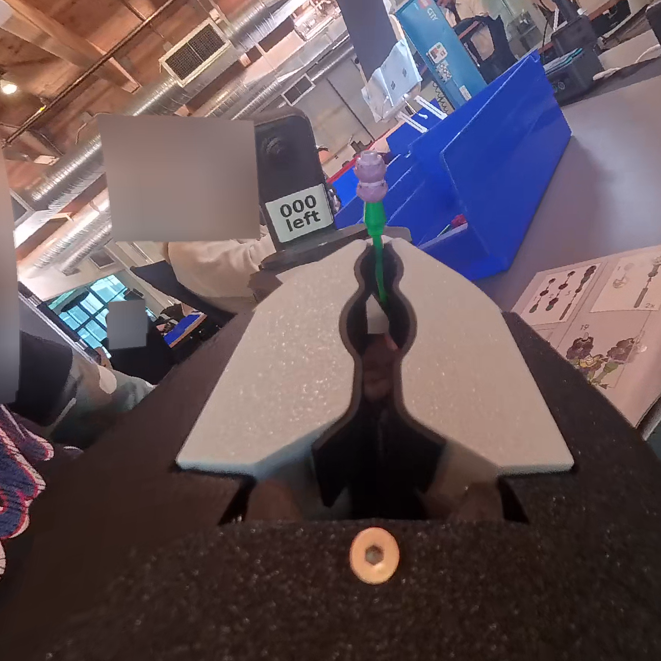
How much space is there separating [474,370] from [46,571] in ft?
0.23

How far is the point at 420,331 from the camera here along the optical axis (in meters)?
0.09

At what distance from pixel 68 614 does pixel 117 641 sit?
0.01 metres

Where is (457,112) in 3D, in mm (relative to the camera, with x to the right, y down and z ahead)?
(169, -286, 482)

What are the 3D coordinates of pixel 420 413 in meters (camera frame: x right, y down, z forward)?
(0.017, 0.014, 0.074)

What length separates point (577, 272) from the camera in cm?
22.1

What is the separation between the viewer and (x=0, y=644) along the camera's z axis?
57 millimetres

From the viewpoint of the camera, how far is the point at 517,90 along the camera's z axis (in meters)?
0.33

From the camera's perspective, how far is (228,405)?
79mm

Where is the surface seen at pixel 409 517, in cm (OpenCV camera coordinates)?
(3.9, 8.2, 19.5)

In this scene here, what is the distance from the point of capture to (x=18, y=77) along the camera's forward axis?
12.397ft

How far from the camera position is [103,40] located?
4.05 m

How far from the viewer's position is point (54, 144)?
4640 millimetres

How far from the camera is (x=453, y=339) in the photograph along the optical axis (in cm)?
8.6
